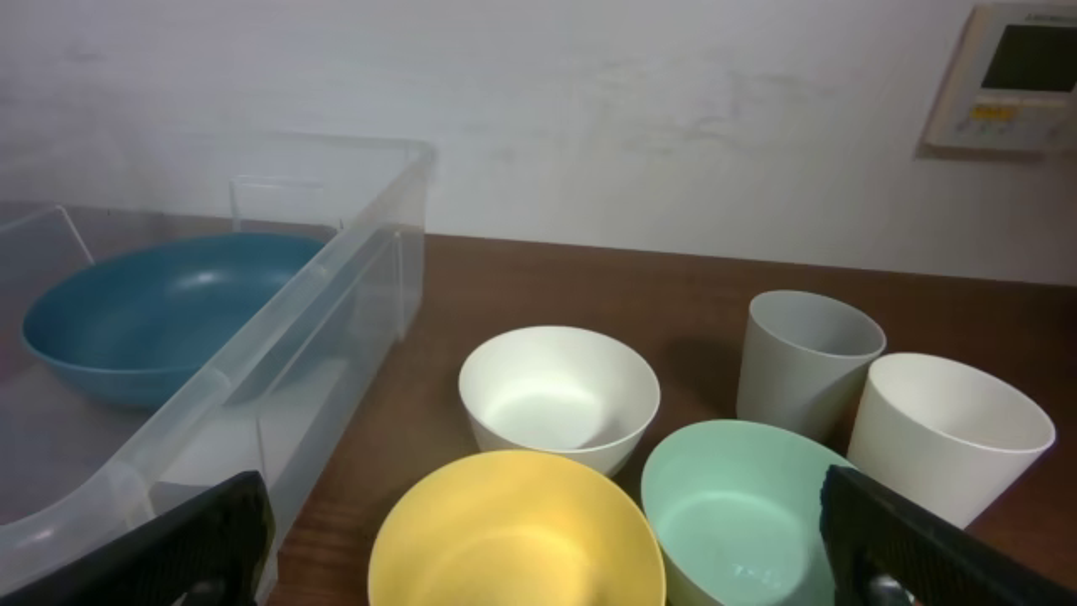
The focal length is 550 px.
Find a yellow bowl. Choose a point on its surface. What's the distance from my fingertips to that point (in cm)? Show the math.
Where the fingertips would meet: at (532, 501), depth ≈ 9.5 cm
Yellow bowl: at (514, 531), depth ≈ 27.9 cm
Forward = object depth - fingertip depth = 27.9 - 9.5 = 18.4 cm
Right of the fingertips ≈ -1.0 cm
Down from the fingertips ≈ 8.3 cm
Distance = √(forward² + right² + down²) = √(18.4² + (-1.0)² + 8.3²) = 20.2 cm
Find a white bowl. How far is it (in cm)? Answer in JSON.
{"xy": [559, 386], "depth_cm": 38.0}
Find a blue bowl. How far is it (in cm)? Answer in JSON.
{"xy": [132, 322], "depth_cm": 40.2}
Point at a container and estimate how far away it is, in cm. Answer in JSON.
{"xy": [278, 186], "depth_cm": 46.3}
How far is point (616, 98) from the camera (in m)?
0.543
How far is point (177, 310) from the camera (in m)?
0.427
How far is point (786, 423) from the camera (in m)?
0.328
